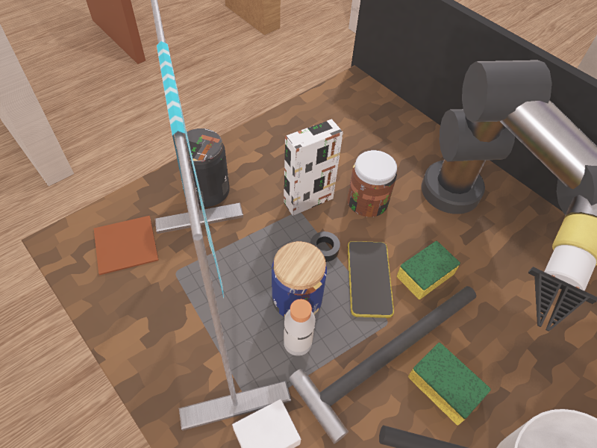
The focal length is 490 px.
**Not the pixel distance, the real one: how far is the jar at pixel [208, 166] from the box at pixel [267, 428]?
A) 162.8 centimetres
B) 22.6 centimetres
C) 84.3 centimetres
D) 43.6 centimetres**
D)

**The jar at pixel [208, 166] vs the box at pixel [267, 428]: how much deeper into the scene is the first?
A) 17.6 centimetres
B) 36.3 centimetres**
A)

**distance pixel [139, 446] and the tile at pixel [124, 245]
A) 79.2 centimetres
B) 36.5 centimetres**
A)

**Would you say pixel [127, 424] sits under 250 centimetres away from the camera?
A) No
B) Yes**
B)

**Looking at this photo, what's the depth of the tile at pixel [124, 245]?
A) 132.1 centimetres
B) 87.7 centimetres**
B)

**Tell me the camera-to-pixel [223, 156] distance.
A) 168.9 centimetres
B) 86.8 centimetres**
B)

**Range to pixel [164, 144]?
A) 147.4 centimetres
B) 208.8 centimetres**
B)

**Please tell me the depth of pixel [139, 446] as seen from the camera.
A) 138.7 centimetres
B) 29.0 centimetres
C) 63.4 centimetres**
A)

